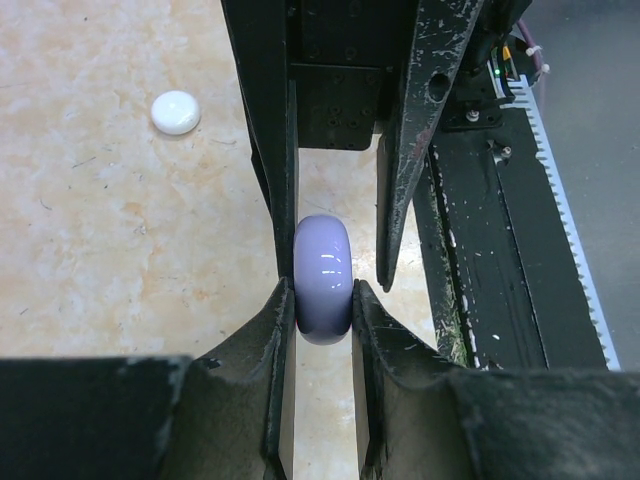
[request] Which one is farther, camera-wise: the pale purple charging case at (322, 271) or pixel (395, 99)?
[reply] Pixel (395, 99) is further away.
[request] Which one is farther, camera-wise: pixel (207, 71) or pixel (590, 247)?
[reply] Pixel (207, 71) is further away.
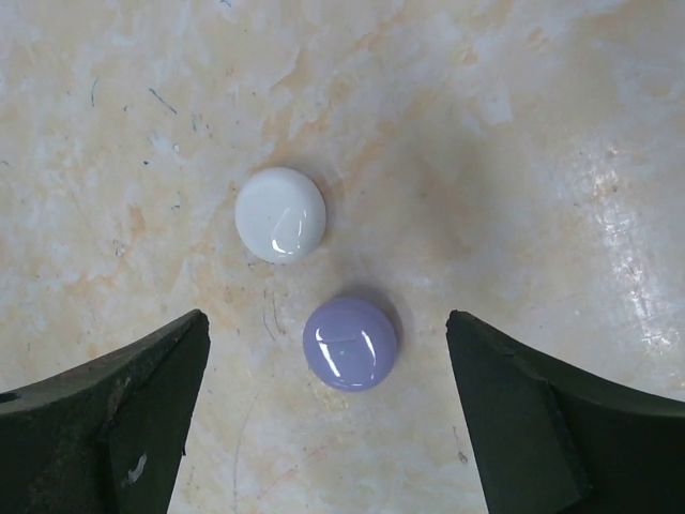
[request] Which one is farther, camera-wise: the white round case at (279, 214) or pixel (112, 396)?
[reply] The white round case at (279, 214) is further away.
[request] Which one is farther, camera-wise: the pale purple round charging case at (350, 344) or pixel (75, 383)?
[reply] The pale purple round charging case at (350, 344) is further away.
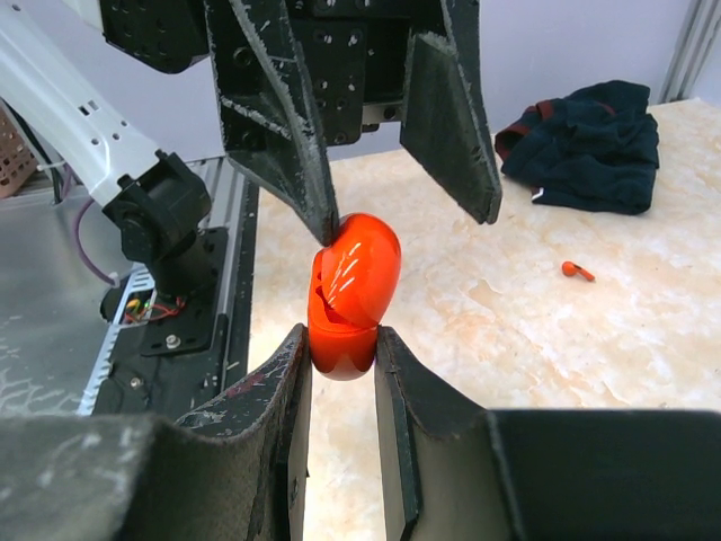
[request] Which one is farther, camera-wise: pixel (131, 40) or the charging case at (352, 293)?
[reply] Pixel (131, 40) is further away.
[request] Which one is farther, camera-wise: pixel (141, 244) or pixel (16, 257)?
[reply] Pixel (16, 257) is further away.
